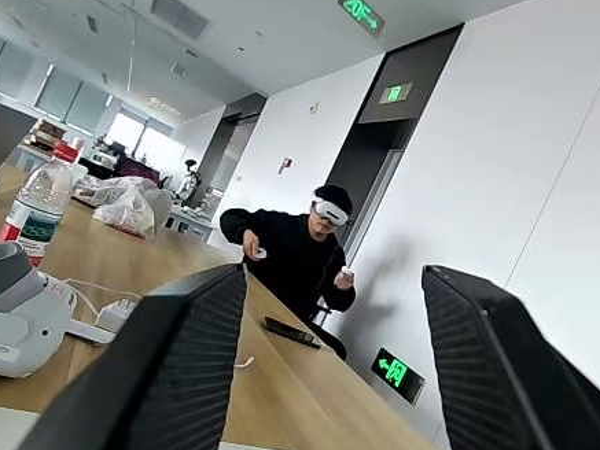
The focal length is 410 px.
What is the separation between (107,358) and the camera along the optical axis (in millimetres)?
64

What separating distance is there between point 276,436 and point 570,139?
1.651 metres

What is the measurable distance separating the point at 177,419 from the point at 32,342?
42.1 centimetres

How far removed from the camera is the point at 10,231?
0.642 meters

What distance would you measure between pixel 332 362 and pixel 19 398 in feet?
2.166

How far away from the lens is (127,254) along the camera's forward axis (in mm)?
1112

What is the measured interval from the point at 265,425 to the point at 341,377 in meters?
0.363

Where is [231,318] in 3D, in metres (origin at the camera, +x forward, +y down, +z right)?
(0.092, 0.021, -0.015)

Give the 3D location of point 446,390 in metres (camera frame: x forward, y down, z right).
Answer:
(0.079, 0.033, 0.030)

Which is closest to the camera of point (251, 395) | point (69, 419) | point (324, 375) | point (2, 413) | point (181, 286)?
point (69, 419)

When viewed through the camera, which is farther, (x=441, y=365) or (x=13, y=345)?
(x=13, y=345)

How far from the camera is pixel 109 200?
1.482m

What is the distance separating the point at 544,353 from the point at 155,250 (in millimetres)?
1336

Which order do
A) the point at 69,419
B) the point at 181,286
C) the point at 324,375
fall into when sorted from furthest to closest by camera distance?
1. the point at 324,375
2. the point at 181,286
3. the point at 69,419

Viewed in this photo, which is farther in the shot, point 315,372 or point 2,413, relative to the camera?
point 315,372

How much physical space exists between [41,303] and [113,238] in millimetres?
842

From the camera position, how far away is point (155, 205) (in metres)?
1.583

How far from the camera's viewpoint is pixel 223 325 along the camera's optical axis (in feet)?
0.286

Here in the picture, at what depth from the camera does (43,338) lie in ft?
1.370

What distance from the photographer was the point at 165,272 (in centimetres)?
110.8

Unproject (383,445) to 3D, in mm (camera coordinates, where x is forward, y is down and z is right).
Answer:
(629, 352, 133)

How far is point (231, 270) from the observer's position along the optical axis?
0.097 m

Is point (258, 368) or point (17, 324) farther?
point (258, 368)
